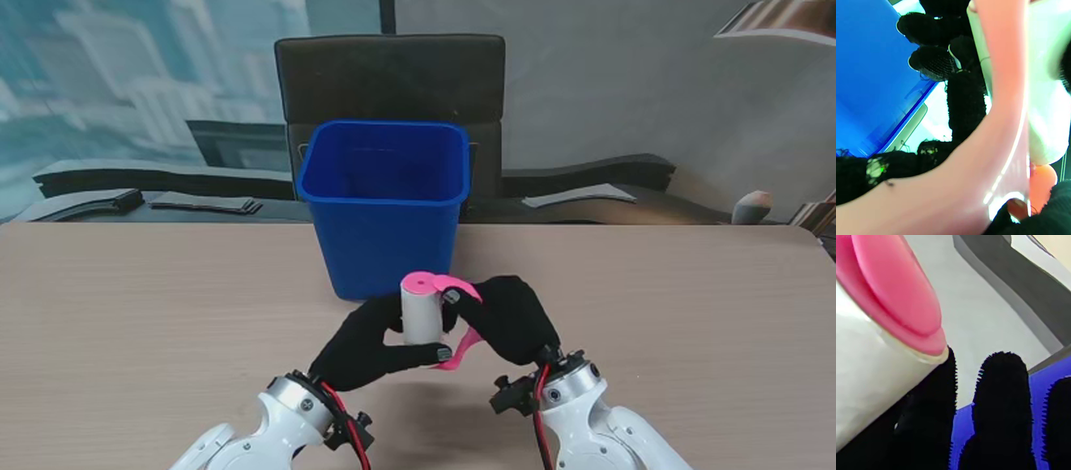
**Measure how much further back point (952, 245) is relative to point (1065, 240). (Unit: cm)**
27.2 centimetres

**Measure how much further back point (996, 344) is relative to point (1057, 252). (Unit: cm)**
12.4 centimetres

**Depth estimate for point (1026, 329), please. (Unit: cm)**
65.5 centimetres

